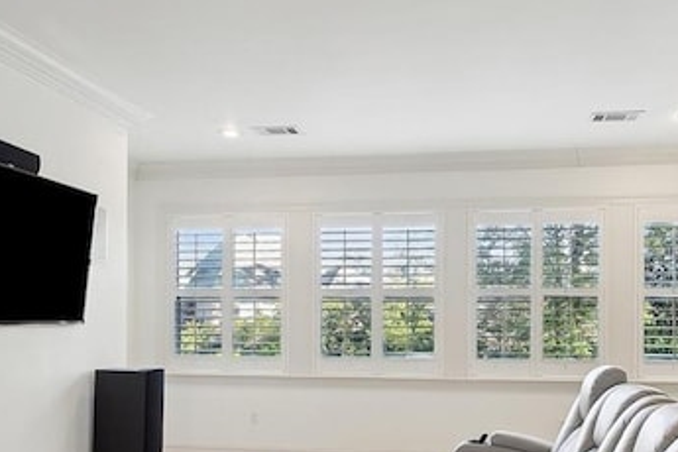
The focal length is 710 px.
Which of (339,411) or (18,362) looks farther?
(339,411)

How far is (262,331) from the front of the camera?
6.16 metres

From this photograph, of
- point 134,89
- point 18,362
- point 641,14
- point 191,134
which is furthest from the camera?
point 191,134

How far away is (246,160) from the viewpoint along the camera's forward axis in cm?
624

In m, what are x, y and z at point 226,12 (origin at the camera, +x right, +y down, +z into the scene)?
(-0.48, -0.92, 3.26)

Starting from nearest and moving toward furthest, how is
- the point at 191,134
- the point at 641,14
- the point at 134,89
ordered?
1. the point at 641,14
2. the point at 134,89
3. the point at 191,134

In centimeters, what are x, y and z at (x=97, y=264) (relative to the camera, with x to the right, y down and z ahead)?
(-145, 25, 443)

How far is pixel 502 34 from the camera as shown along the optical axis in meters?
3.35

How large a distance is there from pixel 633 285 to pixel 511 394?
1.30 metres

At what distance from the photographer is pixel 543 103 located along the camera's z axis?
437 centimetres

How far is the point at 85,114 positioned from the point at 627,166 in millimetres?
3953

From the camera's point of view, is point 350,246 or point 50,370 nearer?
point 50,370

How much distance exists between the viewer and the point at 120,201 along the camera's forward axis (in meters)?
4.74

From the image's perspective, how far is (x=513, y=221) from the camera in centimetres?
578

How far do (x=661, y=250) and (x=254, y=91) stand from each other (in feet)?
11.1

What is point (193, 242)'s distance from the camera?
643 centimetres

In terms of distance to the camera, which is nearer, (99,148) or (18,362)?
(18,362)

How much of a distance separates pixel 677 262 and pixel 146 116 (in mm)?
4091

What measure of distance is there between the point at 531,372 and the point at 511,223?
1.24 metres

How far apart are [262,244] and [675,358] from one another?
3553 mm

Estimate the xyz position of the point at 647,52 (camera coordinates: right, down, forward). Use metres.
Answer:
(1.53, -0.86, 3.49)

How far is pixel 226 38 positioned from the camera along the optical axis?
11.6ft

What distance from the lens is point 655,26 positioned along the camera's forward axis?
3195 millimetres
